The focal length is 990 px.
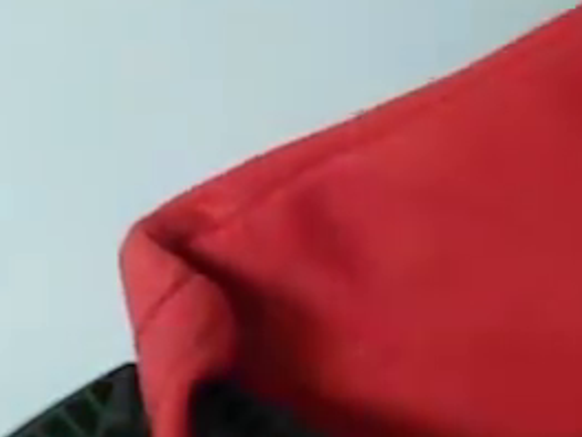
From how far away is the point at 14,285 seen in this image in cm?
51.4

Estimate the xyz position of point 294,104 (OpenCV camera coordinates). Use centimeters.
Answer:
(0.2, -5.8, 50.5)

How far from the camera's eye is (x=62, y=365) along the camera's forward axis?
1.801 ft

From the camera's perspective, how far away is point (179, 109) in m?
0.49

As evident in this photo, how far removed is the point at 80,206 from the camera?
0.50 m

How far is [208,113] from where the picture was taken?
495 mm

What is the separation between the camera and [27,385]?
549 mm

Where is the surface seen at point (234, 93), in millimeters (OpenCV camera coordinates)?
(-28, -62, 492)

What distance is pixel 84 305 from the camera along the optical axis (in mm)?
533

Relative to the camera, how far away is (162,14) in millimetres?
460

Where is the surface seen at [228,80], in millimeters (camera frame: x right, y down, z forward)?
(-31, -68, 487)

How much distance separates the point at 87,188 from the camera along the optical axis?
19.61 inches
